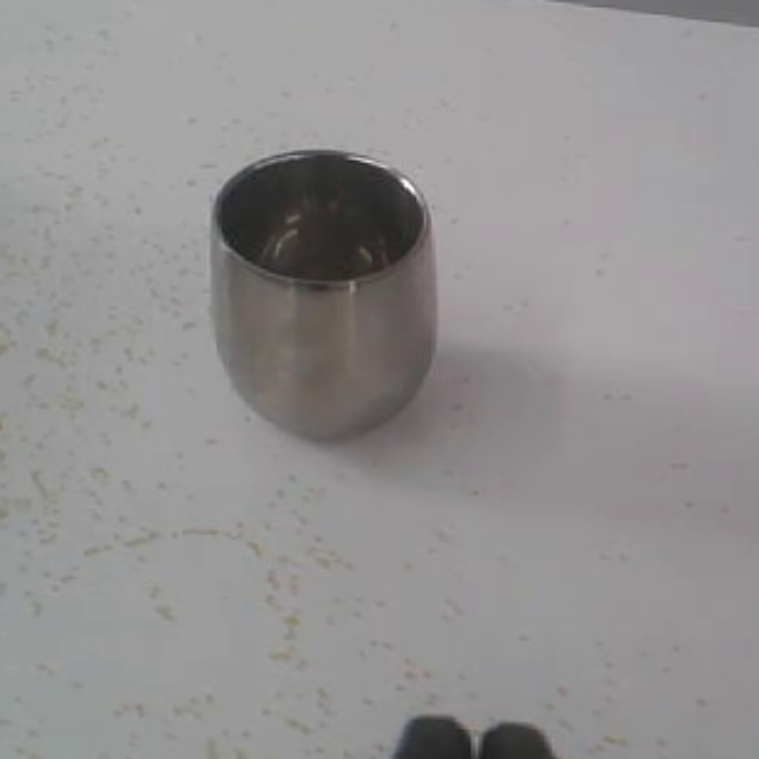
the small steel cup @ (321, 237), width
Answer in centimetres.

7 centimetres.

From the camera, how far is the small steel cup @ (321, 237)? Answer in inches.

16 inches.

